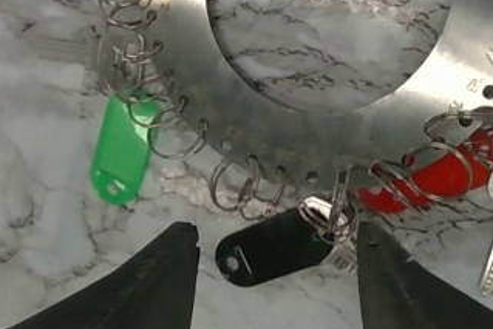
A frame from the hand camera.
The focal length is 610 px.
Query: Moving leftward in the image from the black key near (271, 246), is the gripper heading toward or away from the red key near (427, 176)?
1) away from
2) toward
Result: 1) away from
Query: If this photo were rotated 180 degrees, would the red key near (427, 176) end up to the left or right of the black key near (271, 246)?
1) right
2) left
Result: 2) left
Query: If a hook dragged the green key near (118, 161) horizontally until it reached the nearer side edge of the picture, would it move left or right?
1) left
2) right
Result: 1) left
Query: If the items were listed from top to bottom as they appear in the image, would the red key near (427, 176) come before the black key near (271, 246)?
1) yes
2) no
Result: 1) yes
